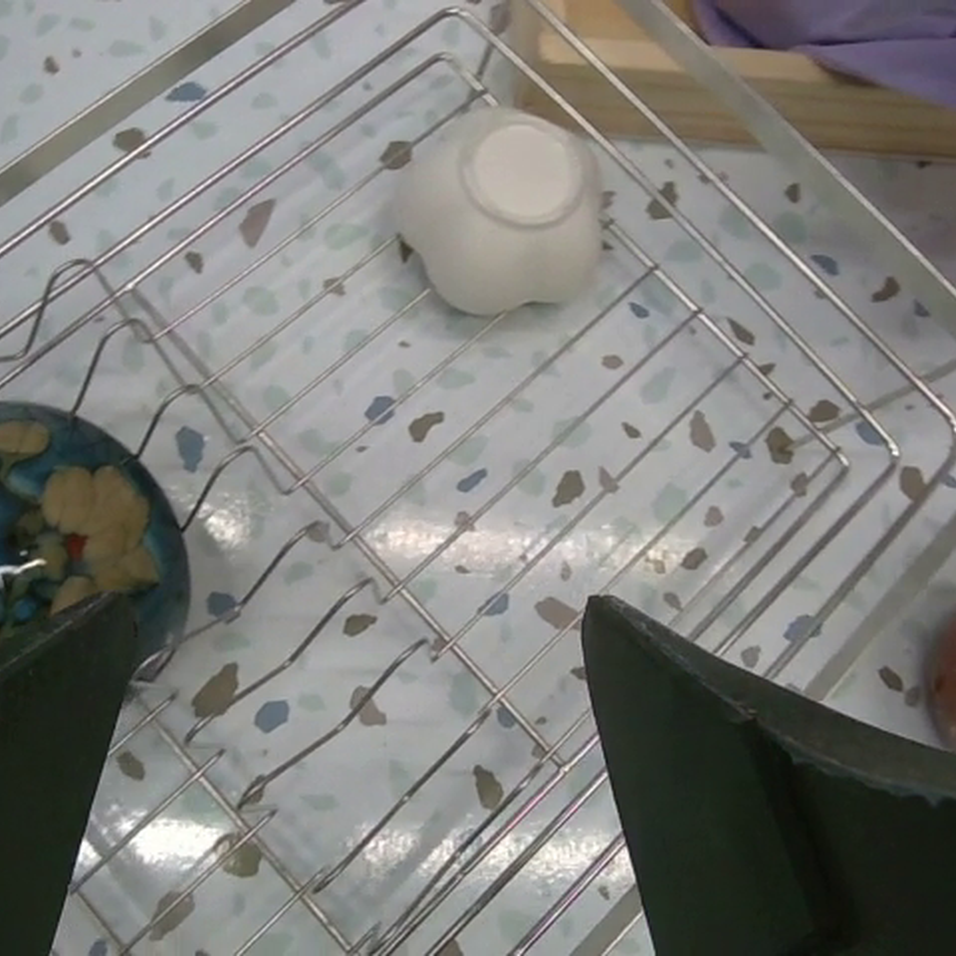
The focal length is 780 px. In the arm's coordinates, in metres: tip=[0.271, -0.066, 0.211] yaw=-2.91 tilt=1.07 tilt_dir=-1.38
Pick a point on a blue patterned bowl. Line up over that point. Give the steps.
Blue patterned bowl: pixel (2, 512)
Spot straight below the gripper: (337, 643)
Gap right in the image ≈ -0.099 m
Gap up in the image ≈ 0.033 m
Image right, in the arm's axes = (cos(yaw), sin(yaw)) = (cos(-2.91), sin(-2.91)) = (-0.973, -0.230)
Image up, in the arm's axes = (-sin(yaw), cos(yaw)) = (0.230, -0.973)
Move = gap right × image right + gap up × image up = -0.099 × (-0.973, -0.230) + 0.033 × (0.230, -0.973) = (0.104, -0.009) m
Goal = tip + move = (0.271, -0.066) + (0.104, -0.009) = (0.375, -0.075) m
Distance to move = √(0.104² + (-0.009)²) = 0.104 m
Lined up already (within 0.02 m)? 0.104 ≥ 0.02, so no
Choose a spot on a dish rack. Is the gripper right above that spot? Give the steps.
Dish rack: pixel (357, 767)
Spot straight below the gripper: (337, 643)
Gap right in the image ≈ 0.010 m
Gap up in the image ≈ -0.053 m
Image right, in the arm's axes = (cos(yaw), sin(yaw)) = (cos(-2.91), sin(-2.91)) = (-0.973, -0.230)
Image up, in the arm's axes = (-sin(yaw), cos(yaw)) = (0.230, -0.973)
Move = gap right × image right + gap up × image up = 0.010 × (-0.973, -0.230) + (-0.053) × (0.230, -0.973) = (-0.022, 0.049) m
Goal = tip + move = (0.271, -0.066) + (-0.022, 0.049) = (0.249, -0.017) m
Distance to move = √((-0.022)² + 0.049²) = 0.054 m
Lined up (within 0.02 m)? 0.054 ≥ 0.02, so no
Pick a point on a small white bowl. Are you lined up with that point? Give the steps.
Small white bowl: pixel (498, 208)
Spot straight below the gripper: (337, 643)
Gap right in the image ≈ 0.061 m
Gap up in the image ≈ 0.174 m
Image right, in the arm's axes = (cos(yaw), sin(yaw)) = (cos(-2.91), sin(-2.91)) = (-0.973, -0.230)
Image up, in the arm's axes = (-sin(yaw), cos(yaw)) = (0.230, -0.973)
Move = gap right × image right + gap up × image up = 0.061 × (-0.973, -0.230) + 0.174 × (0.230, -0.973) = (-0.019, -0.183) m
Goal = tip + move = (0.271, -0.066) + (-0.019, -0.183) = (0.252, -0.249) m
Distance to move = √((-0.019)² + (-0.183)²) = 0.184 m
Lined up (within 0.02 m)? 0.184 ≥ 0.02, so no
